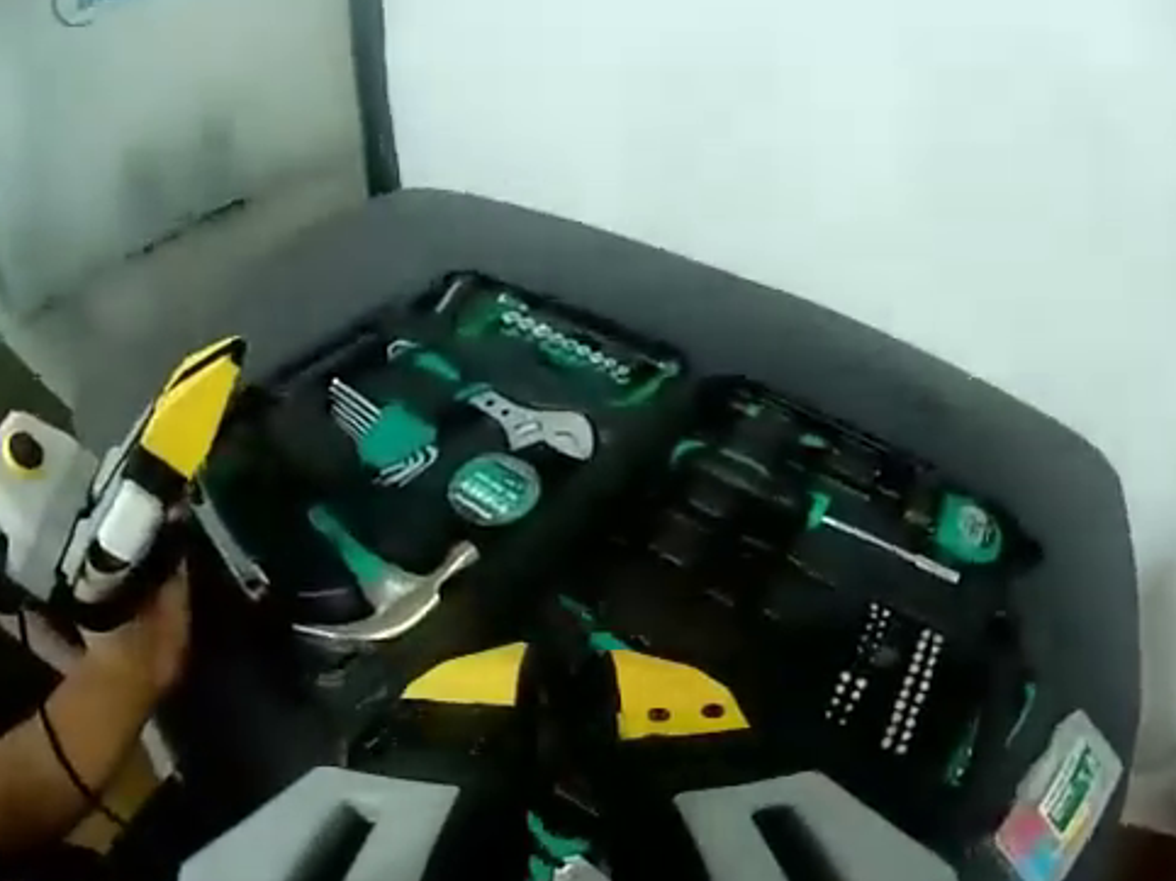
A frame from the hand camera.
1. is there a hammer here
True or false?
true
2. Point to a screwdriver, then give the depth in mm. (Use 'can't see it' if it's out of view.)
[899, 543], 266 millimetres
3. I want to know how far the adjustable wrench is from the camera. (Use 'can't see it' if it's out of view.)
about 344 millimetres
4. Where in the image do you see an open black toolbox, and how far from the camera (in mm)? (Use 'can't see it' if it's out of view.)
[661, 470], 318 millimetres
